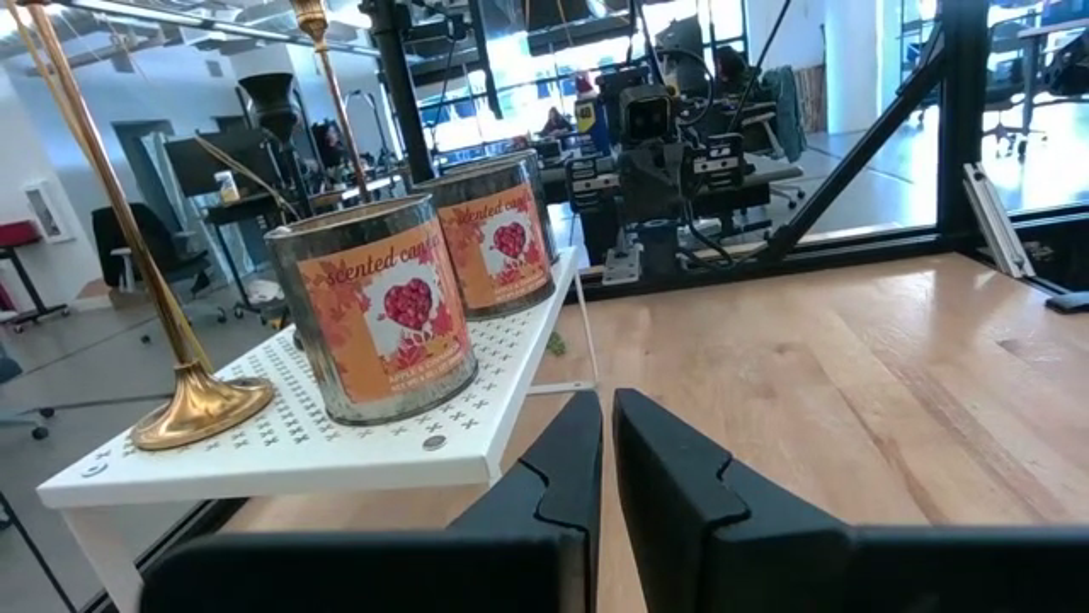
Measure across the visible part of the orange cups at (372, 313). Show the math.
True size ~ 7.1 cm
Opposite edges: (298, 336), (457, 287)
Size in pixels = sqrt((457 - 298)**2 + (336 - 287)**2) = 166 px
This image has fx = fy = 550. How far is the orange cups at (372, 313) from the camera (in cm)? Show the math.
Depth = focal length * true size / size in pixels = 550 * 7.1 / 166 = 23.5 cm
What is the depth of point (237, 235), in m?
4.92
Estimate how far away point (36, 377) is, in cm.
411.0
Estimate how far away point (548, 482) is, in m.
0.07
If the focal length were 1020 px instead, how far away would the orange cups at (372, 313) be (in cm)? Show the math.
Depth = focal length * true size / size in pixels = 1020 * 7.1 / 166 = 43.6 cm
